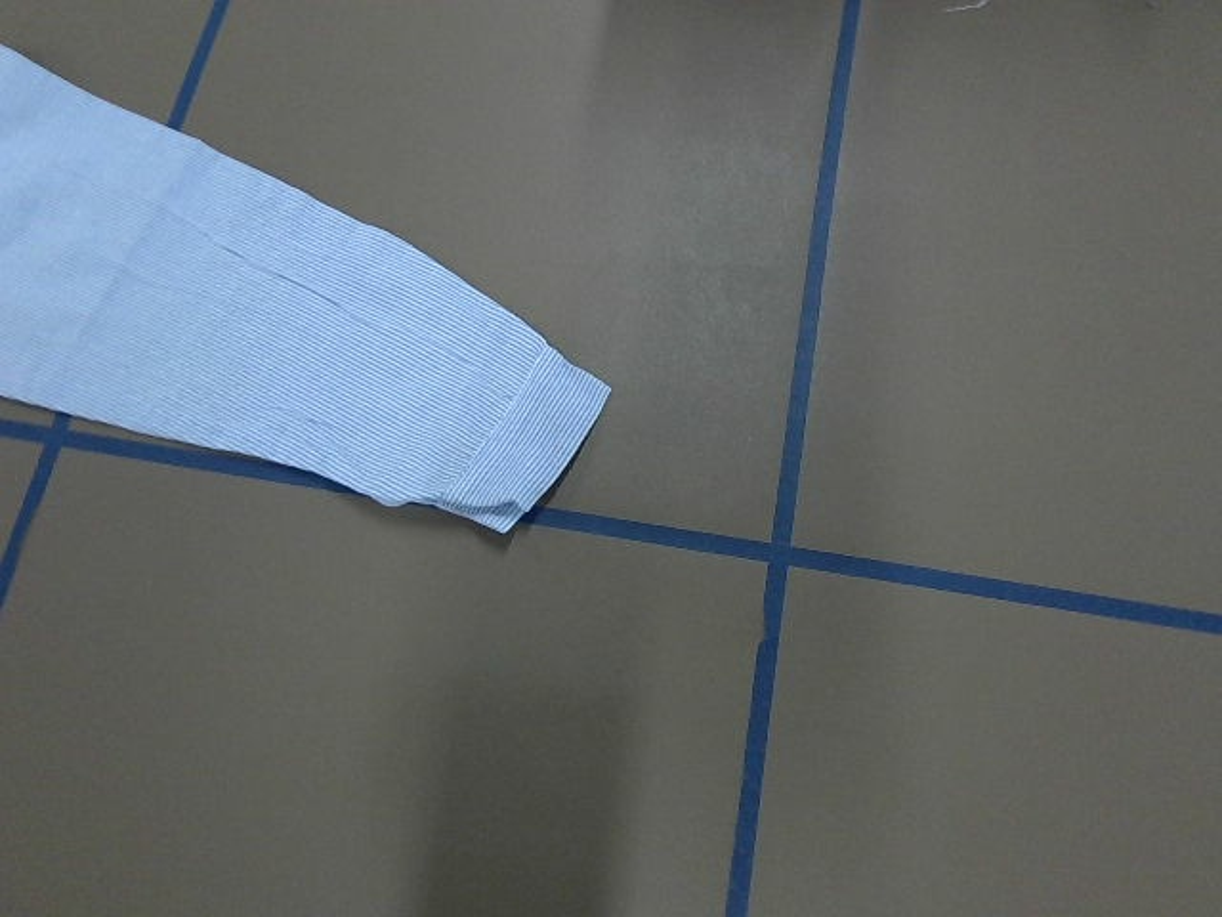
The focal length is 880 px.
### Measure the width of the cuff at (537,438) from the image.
Approximately 0.044 metres.

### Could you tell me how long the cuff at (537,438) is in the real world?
Probably 0.102 metres.

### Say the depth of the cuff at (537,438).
Looks like 0.475 metres.

